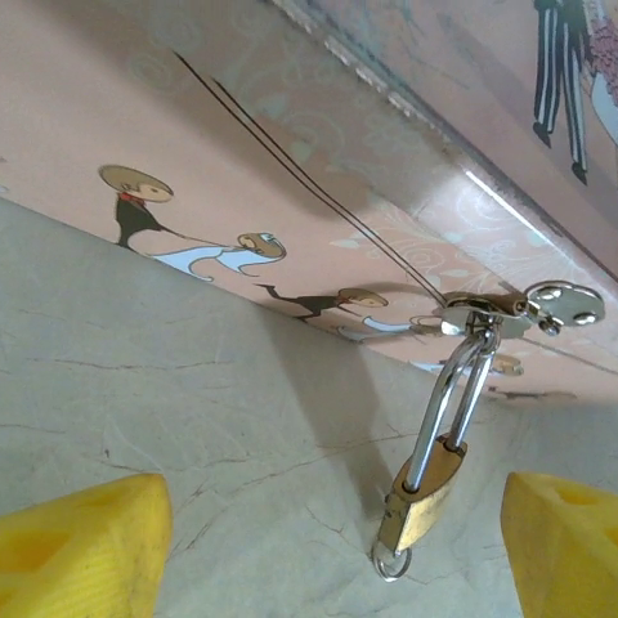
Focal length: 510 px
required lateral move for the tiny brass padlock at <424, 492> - Right.
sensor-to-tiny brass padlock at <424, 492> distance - 0.141 meters.
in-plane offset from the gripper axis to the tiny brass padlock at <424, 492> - Right: 0.025 meters / down: 0.036 meters.
